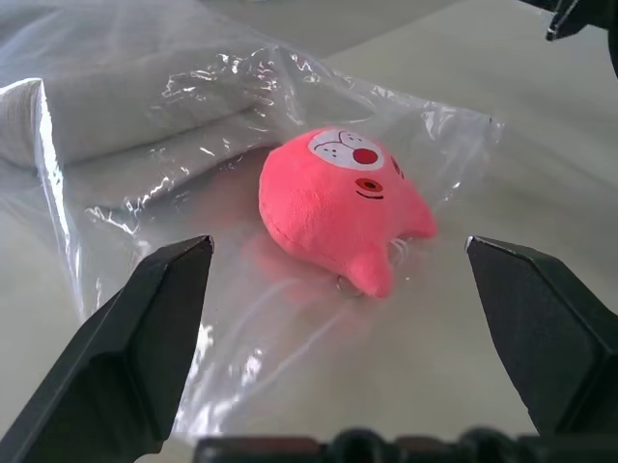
Q1. Check whether the toy measures more than 0.1 m from side to side.
A1. No

Q2. Length of the straight line joining the toy and the cap?
A2. The actual distance between the toy and the cap is close to 0.125 m.

Q3. Depth to the cap, please.
A3. By my estimate, the cap is 0.191 m from the camera.

